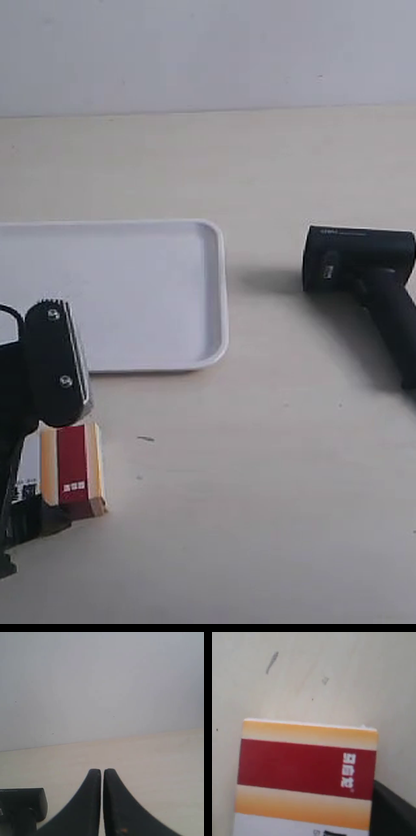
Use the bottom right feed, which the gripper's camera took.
**Question:** How far above or below the gripper's pointing line does the box at [306, 786] sit in the in-hand camera (millimeters)?
**Answer:** up: 18 mm

**Question:** What's the left-right separation from the fingertips to the box at [306, 786] (millimeters)?
**Answer:** right: 7 mm

**Question:** Camera-to-box at [306, 786] range (millimeters)?
**Answer:** 95 mm

